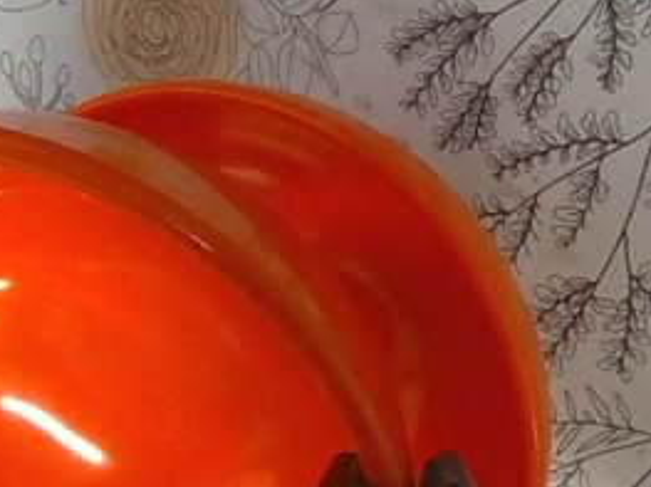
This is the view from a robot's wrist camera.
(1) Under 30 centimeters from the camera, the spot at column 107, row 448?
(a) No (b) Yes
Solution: (b) Yes
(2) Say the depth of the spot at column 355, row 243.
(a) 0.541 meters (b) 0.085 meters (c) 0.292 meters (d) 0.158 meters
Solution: (d) 0.158 meters
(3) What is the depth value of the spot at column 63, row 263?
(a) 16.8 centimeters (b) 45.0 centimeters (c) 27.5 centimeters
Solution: (a) 16.8 centimeters
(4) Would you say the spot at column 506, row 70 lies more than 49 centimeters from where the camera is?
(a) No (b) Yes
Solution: (a) No
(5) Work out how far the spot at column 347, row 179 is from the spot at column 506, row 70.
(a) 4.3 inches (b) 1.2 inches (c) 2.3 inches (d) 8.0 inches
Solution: (c) 2.3 inches
